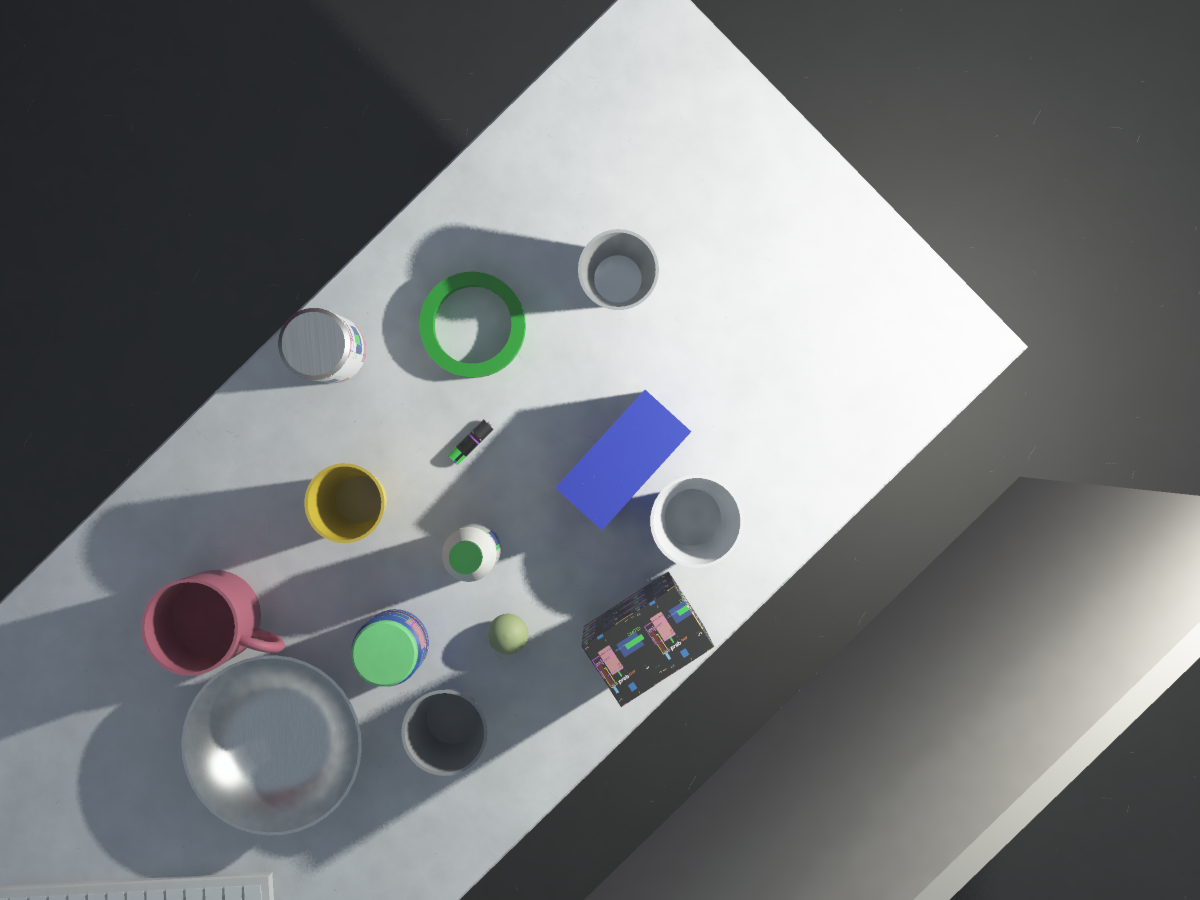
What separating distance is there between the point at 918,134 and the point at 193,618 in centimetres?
125.8

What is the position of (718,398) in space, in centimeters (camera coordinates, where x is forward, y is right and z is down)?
(182.0, 11.6, -5.0)

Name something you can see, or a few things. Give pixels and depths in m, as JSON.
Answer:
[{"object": "cup", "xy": [344, 503], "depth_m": 1.818}, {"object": "box", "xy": [645, 639], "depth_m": 1.649}]

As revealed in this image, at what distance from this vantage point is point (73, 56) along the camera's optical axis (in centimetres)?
255.4

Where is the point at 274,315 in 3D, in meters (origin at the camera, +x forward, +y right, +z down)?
(2.556, -0.446, -0.184)

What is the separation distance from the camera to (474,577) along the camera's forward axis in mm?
1719

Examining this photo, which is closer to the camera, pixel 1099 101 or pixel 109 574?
pixel 109 574

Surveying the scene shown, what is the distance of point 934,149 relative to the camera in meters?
2.551

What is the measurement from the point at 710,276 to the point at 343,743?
57.7cm

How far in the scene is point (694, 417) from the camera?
1.820 m

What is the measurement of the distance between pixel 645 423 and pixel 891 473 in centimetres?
26.3

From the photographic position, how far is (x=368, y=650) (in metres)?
1.725

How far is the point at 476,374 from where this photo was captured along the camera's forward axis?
5.894 ft

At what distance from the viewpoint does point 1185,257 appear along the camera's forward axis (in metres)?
2.551

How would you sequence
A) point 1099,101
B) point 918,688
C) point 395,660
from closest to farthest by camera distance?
1. point 395,660
2. point 918,688
3. point 1099,101

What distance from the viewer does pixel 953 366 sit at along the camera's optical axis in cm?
181.9

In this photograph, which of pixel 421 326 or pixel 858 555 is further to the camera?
pixel 858 555

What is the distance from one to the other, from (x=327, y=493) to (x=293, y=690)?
200 millimetres
